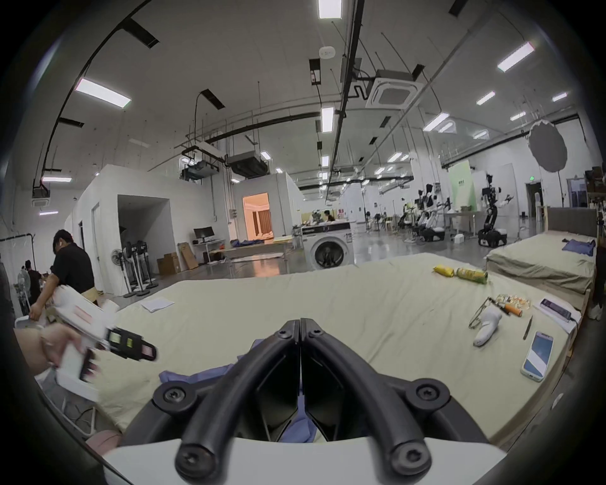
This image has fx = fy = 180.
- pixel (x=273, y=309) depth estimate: 0.689 m
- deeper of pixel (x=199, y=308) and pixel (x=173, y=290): pixel (x=173, y=290)
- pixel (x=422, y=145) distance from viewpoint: 5.509 m
